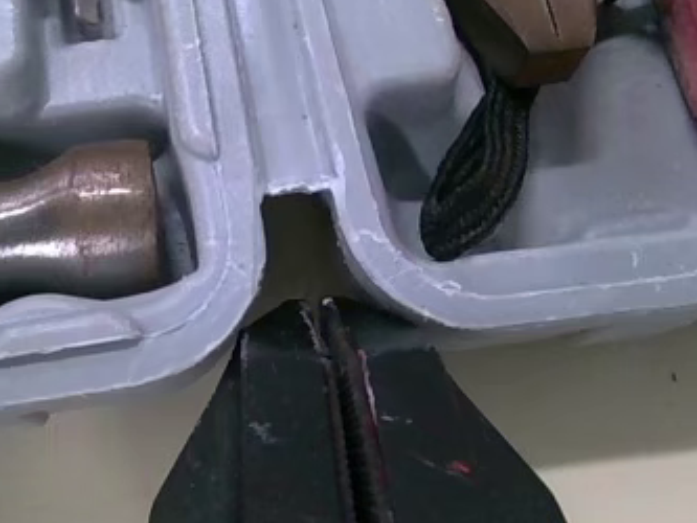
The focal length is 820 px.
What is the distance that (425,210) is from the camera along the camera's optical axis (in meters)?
0.095

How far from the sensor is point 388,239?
87 millimetres

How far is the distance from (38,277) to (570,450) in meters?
0.064

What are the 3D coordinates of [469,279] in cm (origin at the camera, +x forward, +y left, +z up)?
(8.6, -1.2, -0.2)

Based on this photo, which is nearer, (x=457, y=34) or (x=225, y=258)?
(x=225, y=258)

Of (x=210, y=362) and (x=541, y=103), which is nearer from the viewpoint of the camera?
(x=210, y=362)

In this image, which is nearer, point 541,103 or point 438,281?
point 438,281

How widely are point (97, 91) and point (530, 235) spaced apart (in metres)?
0.054

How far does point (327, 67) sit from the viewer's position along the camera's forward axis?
9.4 cm

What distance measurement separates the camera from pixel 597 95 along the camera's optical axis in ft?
0.359

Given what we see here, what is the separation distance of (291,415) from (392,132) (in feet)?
0.130

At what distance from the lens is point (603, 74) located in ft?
0.363

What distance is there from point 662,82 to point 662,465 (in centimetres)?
4.9

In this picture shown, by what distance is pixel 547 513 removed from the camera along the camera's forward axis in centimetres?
6.4

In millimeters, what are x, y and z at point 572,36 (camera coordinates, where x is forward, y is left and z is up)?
(102, -27, 27)

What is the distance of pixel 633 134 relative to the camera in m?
0.108

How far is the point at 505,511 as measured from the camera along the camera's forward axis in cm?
6.3

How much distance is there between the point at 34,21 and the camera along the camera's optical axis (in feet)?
0.316

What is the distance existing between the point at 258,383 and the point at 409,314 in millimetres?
17

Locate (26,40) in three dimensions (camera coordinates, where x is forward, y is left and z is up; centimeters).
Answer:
(9.4, 3.9, 2.7)
